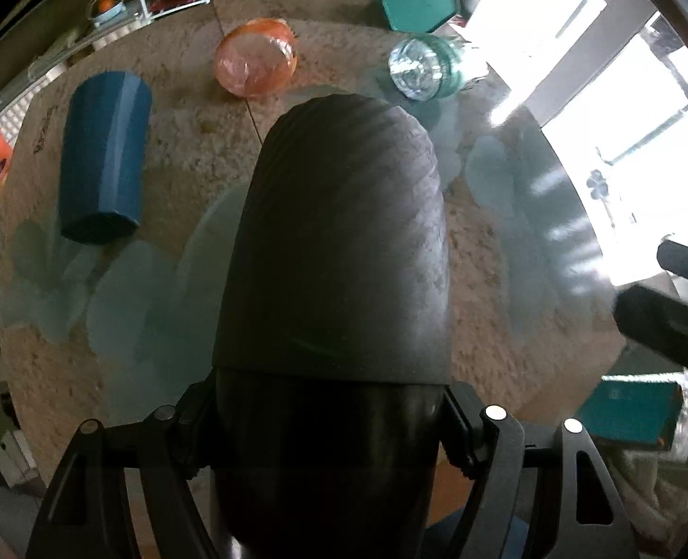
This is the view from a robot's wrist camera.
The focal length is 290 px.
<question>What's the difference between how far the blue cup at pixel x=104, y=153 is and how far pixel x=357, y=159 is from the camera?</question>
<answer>It's 4.0 centimeters deeper.</answer>
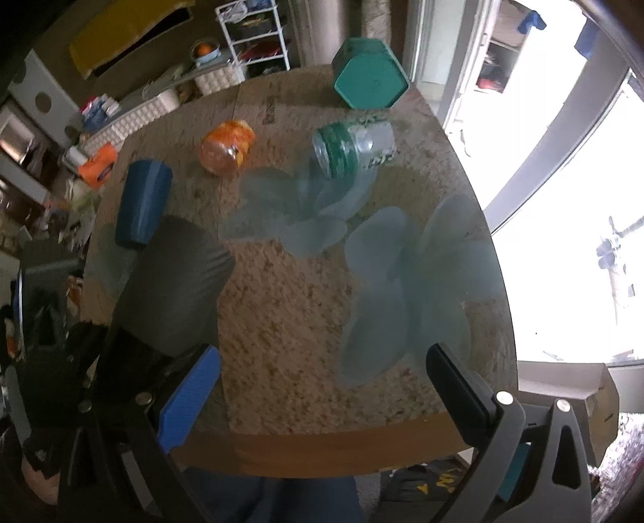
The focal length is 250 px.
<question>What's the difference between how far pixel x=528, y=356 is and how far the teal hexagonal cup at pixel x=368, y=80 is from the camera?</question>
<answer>It's 14.5 centimeters deeper.</answer>
